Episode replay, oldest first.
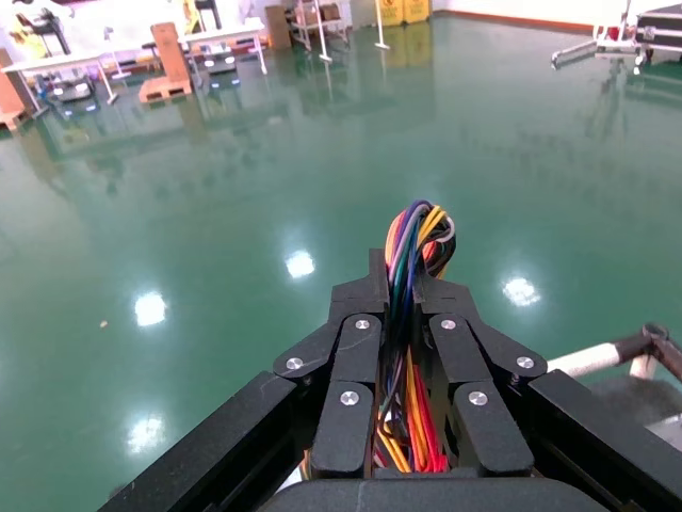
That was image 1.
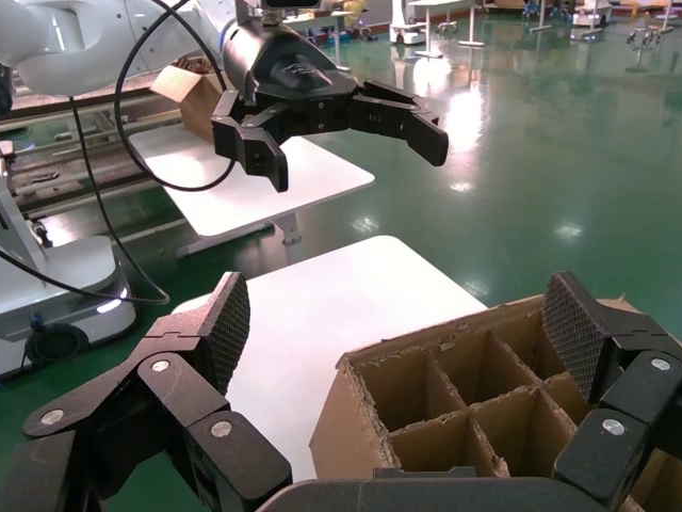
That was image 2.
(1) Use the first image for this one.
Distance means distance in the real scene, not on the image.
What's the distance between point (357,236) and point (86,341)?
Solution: 4.4ft
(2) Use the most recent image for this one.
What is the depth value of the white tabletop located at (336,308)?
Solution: 3.2ft
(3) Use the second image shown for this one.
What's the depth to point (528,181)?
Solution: 8.7ft
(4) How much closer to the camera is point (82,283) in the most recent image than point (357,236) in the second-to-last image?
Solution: 2.6ft
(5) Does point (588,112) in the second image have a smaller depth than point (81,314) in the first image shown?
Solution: no
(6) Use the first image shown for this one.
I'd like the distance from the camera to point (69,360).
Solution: 6.5ft
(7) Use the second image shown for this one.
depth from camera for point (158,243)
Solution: 8.1ft
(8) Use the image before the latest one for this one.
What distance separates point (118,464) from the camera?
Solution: 5.0ft
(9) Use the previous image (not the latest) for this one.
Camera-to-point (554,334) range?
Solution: 5.6ft
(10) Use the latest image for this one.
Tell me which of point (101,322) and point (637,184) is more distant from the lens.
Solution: point (637,184)
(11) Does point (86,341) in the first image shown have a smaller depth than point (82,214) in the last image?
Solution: yes
